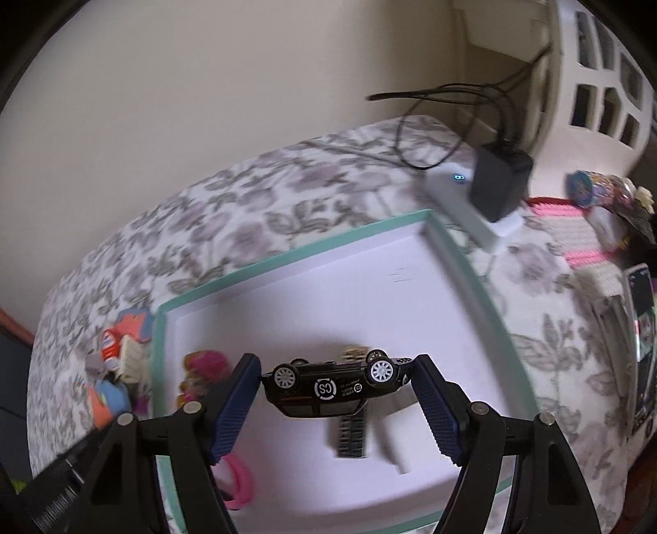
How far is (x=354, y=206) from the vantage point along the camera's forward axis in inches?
10.69

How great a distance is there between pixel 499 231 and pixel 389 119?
1.054 feet

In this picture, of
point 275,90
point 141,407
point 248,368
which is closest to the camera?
point 248,368

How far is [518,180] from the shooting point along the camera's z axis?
0.149 m

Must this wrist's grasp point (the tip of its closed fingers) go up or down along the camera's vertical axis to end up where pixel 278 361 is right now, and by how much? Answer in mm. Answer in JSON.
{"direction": "down", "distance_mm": 23}

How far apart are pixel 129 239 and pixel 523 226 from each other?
63.7 centimetres

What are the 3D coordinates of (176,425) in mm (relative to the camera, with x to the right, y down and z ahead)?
(-50, 43, 60)

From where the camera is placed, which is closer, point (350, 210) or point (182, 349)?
point (182, 349)

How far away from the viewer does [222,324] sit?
0.229 m

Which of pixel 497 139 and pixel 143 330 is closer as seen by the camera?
pixel 497 139

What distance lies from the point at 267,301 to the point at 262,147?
315mm

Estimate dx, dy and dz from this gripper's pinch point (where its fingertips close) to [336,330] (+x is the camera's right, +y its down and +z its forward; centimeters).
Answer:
(0.2, -0.3, 7.5)

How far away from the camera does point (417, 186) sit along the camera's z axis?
270mm

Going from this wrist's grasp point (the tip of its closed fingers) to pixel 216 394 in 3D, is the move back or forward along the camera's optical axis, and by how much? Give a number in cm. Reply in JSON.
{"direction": "back", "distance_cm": 4.9}

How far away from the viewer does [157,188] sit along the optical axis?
0.387 m

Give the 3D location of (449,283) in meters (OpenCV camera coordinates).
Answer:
(0.101, -0.005, 0.203)

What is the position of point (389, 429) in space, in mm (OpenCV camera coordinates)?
(34, 85, 135)

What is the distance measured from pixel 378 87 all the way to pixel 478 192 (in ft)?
1.040

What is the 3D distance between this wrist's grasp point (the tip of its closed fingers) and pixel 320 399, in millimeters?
28

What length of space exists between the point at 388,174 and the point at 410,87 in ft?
0.819

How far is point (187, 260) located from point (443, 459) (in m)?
0.348

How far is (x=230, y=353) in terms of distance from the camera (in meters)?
0.212

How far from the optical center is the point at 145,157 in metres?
0.334

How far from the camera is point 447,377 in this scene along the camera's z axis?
16.7 centimetres

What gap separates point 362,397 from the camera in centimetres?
10.6

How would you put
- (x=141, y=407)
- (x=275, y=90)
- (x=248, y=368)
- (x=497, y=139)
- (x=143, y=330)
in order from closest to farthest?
1. (x=248, y=368)
2. (x=497, y=139)
3. (x=141, y=407)
4. (x=143, y=330)
5. (x=275, y=90)

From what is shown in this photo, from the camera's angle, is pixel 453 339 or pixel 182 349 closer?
pixel 453 339
